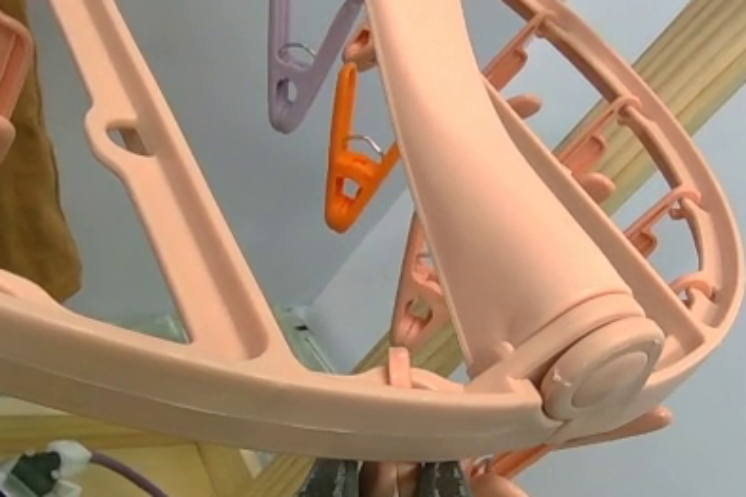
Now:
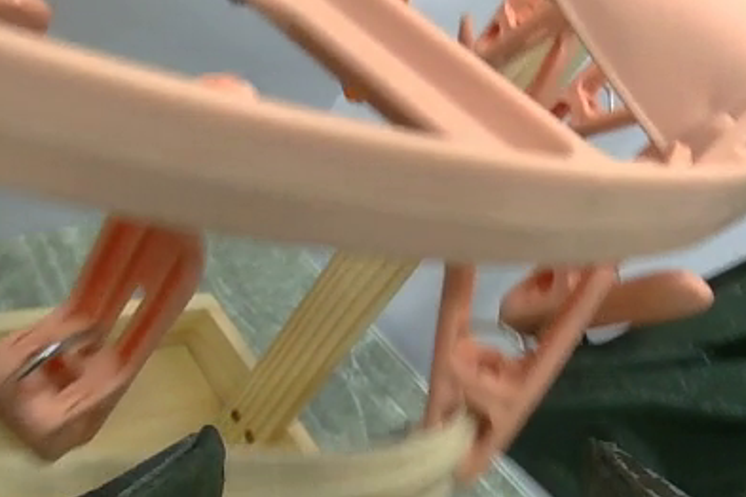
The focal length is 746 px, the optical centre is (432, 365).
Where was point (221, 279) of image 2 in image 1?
hidden
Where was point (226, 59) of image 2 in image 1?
[278, 179]
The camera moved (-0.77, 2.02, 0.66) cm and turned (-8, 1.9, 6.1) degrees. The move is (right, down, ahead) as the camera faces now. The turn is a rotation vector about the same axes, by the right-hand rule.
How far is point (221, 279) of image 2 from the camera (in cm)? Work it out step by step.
Same point in image 1: hidden, so can't triangulate
Depth by eye ≈ 72.4 cm
